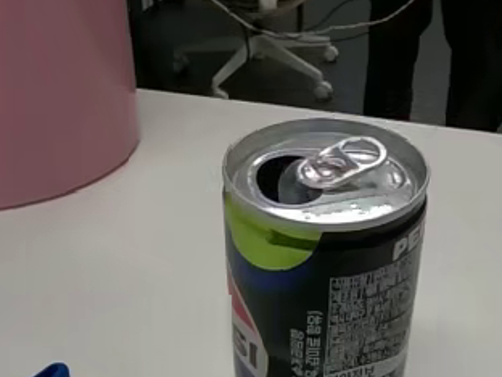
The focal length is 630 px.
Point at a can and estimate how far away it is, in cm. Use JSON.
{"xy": [325, 300], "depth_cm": 15.3}
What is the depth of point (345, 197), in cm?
15.2
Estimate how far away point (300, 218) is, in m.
0.143
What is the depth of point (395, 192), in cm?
15.3
